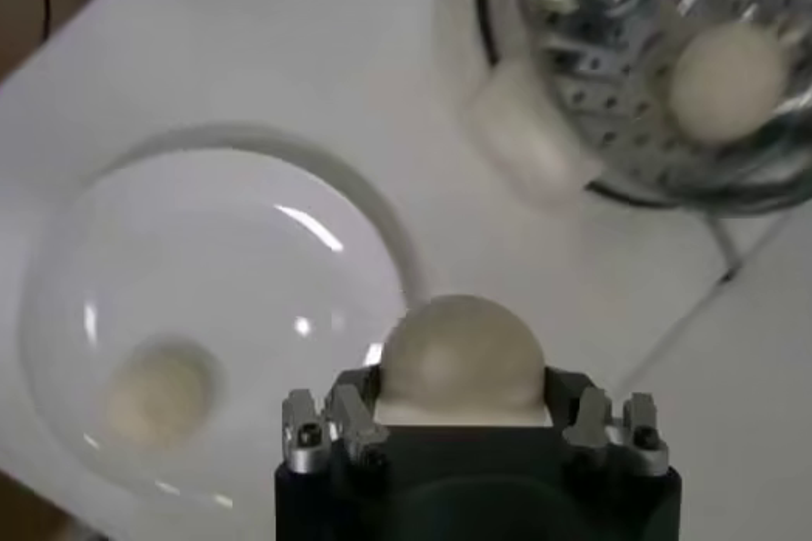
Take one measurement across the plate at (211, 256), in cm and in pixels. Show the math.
True size ≈ 30.9 cm
Edge pixels: (78, 456), (310, 173)
Apparent size = √((310 - 78)² + (456 - 173)²) = 366 px
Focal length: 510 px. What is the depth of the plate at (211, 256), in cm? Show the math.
Depth = focal length × true size / apparent size = 510 × 30.9 / 366 = 43.1 cm
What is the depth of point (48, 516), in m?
0.431
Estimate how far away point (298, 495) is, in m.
0.136
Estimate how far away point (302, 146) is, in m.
0.438
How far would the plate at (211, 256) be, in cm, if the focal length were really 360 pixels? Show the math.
Depth = focal length × true size / apparent size = 360 × 30.9 / 366 = 30.4 cm
